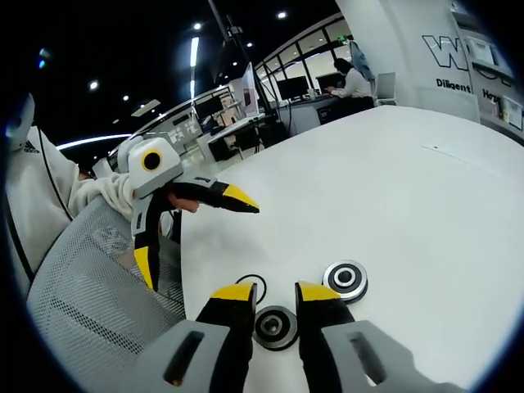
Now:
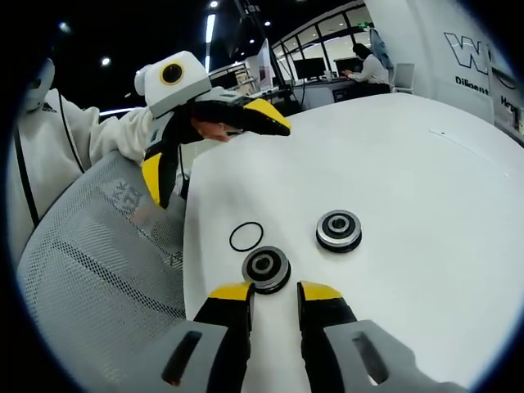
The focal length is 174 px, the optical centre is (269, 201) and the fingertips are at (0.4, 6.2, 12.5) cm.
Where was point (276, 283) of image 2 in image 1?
[287, 343]
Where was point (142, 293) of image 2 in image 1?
[143, 345]
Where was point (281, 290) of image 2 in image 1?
[291, 345]
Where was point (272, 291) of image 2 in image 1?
[281, 349]
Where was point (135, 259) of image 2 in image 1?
[133, 313]
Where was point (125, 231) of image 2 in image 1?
[120, 282]
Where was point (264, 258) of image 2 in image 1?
[272, 319]
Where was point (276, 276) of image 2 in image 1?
[286, 336]
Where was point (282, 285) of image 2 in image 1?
[292, 342]
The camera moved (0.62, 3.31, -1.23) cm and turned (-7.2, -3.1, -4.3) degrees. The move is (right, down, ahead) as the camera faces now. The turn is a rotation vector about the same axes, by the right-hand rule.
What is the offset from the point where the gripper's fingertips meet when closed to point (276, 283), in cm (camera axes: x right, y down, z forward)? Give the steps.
Match in image 1: (287, 343)
Lens distortion: too large to triangulate
Estimated depth ≈ 12.8 cm
Right of the camera ≈ 0.6 cm
Down from the camera ≈ 6.6 cm
From the fingertips = (right, down, depth) - fingertips = (0.6, 6.6, 12.8) - (0.4, 6.2, 12.5) = (0.2, 0.4, 0.3) cm
Between the fingers? yes
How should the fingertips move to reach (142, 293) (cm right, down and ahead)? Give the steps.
Match in image 1: (143, 345)
Lens distortion: too large to triangulate
Estimated depth ≈ 14.0 cm
Right of the camera ≈ -14.8 cm
Down from the camera ≈ 10.7 cm
From the fingertips = (right, down, depth) - fingertips = (-14.8, 10.7, 14.0) - (0.4, 6.2, 12.5) = (-15.2, 4.5, 1.5) cm
Between the fingers? no
